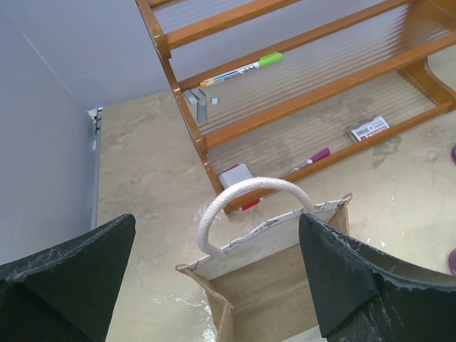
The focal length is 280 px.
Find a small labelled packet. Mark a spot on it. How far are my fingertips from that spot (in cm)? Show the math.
Where the fingertips would meet: pixel (216, 220), depth: about 14.8 cm
Small labelled packet: pixel (363, 131), depth: about 52.3 cm
Forward = object depth - fingertip depth = 52.3 - 14.8 = 37.5 cm
Right of the fingertips: about 25.9 cm
Down from the fingertips: about -10.4 cm
Distance = sqrt(forward^2 + right^2 + down^2) = sqrt(37.5^2 + 25.9^2 + (-10.4)^2) = 46.7 cm
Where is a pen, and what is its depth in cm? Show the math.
Location: (276, 57)
Edges: (200, 84), (282, 55)
Span in pixels = sqrt((282 - 200)^2 + (84 - 55)^2) = 87 px
Physical span: about 14.0 cm
Depth = focal length * physical span / span in pixels = 280 * 14.0 / 87 = 45.1 cm
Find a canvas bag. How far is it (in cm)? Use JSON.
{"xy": [252, 278], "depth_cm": 44.0}
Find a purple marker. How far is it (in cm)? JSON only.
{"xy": [323, 153], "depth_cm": 52.0}
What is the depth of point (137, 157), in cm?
58.9
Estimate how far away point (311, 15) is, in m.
0.59
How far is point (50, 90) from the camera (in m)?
0.56
